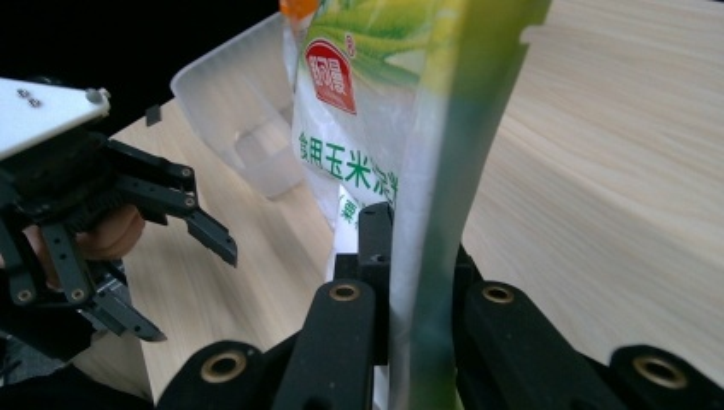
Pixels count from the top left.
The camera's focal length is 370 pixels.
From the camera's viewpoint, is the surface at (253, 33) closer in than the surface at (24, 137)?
no
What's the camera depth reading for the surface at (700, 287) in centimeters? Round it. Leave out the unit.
21
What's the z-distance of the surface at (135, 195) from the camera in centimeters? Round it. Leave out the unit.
23
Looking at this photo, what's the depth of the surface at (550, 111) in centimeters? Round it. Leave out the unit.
32
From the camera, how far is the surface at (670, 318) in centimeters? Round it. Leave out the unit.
21
